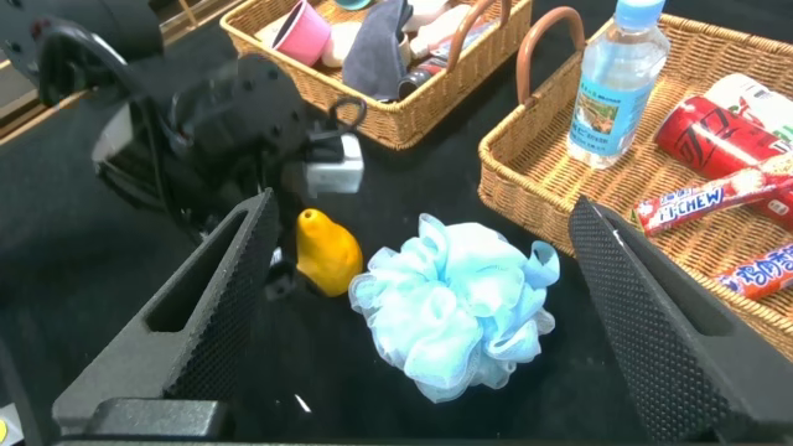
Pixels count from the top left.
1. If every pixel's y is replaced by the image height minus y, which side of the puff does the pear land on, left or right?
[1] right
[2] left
2
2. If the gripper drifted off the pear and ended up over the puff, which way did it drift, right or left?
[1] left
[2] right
2
